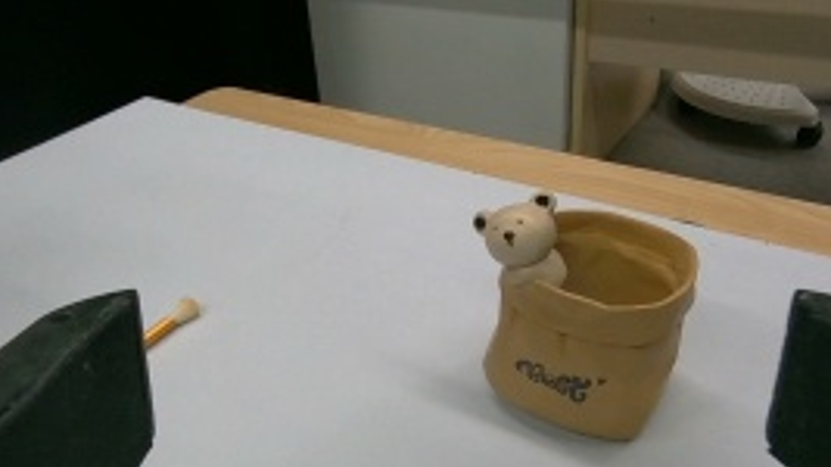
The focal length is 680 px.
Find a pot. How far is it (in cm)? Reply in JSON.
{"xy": [586, 334], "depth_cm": 26.0}
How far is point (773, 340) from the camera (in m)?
0.334
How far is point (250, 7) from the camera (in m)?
1.614
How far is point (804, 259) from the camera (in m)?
0.383
